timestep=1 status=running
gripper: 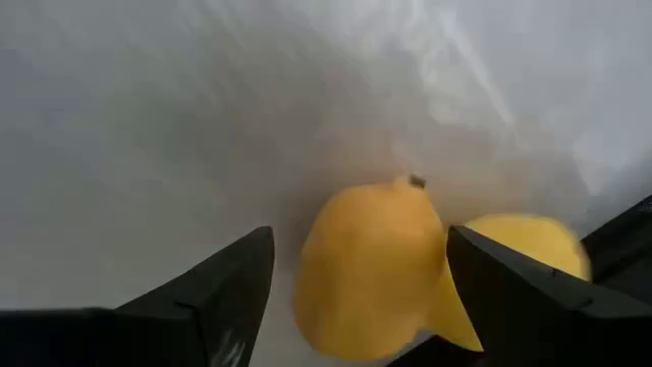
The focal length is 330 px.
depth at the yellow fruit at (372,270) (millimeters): 110
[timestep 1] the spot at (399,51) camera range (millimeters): 122
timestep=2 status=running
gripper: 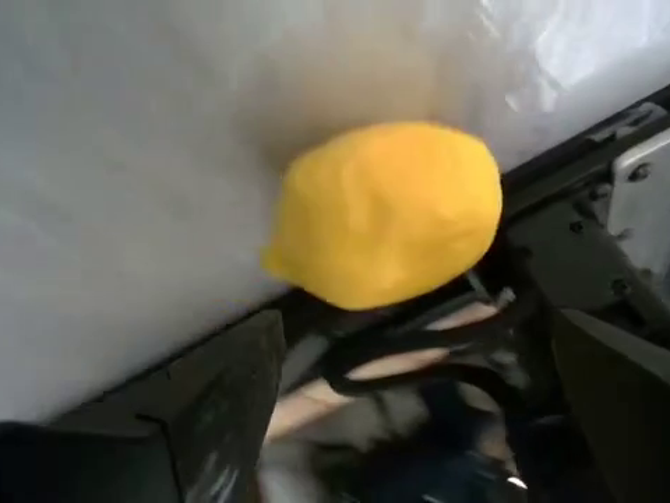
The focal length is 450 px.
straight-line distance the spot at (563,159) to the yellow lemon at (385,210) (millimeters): 102
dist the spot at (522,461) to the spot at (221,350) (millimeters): 113
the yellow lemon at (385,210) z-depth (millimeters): 117
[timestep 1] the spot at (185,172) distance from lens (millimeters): 135
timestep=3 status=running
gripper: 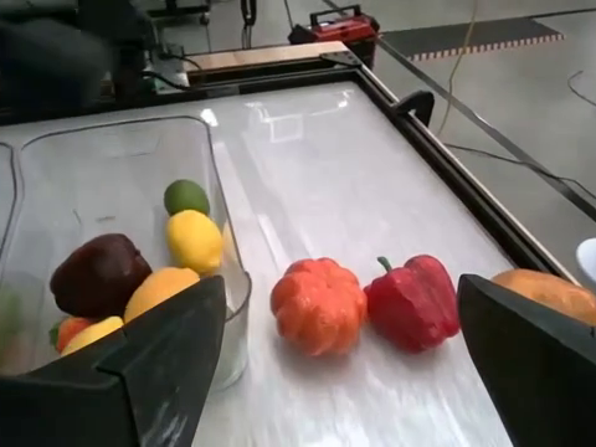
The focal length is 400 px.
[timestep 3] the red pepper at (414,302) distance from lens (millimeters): 318
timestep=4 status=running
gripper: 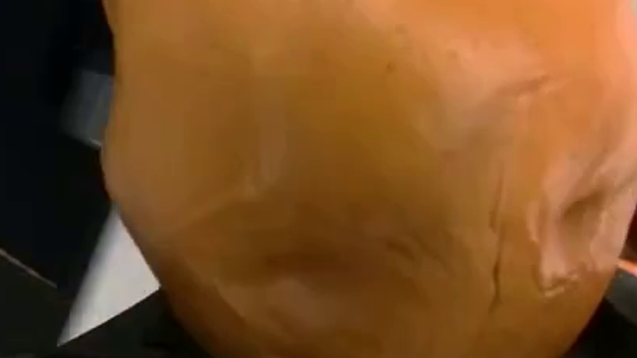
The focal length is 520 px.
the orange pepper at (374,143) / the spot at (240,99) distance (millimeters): 17
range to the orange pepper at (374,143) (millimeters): 60
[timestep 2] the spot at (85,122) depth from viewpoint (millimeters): 124
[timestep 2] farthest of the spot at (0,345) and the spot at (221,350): spot at (0,345)
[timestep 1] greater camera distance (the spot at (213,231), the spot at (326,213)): spot at (213,231)
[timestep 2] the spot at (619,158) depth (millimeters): 167
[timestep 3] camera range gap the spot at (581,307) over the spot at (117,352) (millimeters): 250
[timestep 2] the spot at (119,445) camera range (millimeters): 52
